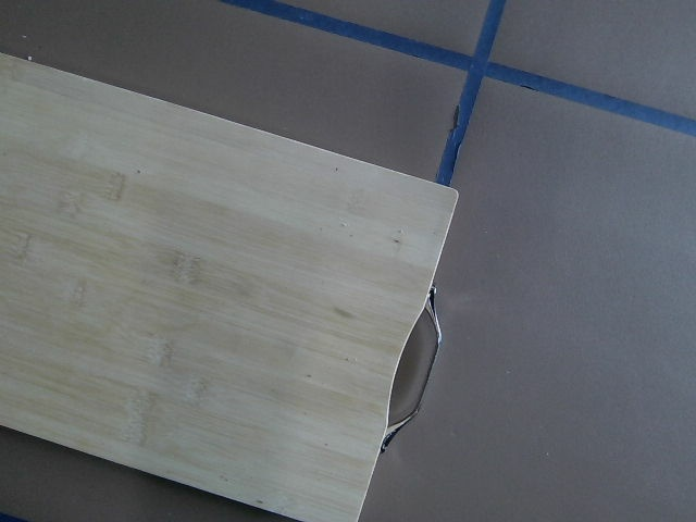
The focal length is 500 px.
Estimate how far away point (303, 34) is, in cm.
34.4
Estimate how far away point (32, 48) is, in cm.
35.0
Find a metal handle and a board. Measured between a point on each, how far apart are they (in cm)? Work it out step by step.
Metal handle: at (393, 430), depth ≈ 34.3 cm
Board: at (215, 280), depth ≈ 33.7 cm
Gap across the image ≈ 15.7 cm
Depth gap = 34.3 − 33.7 = 0.6 cm
Total distance = √(gap across the image² + depth gap²) = √(15.7² + 0.6²) = 15.7 cm
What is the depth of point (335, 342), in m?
0.335
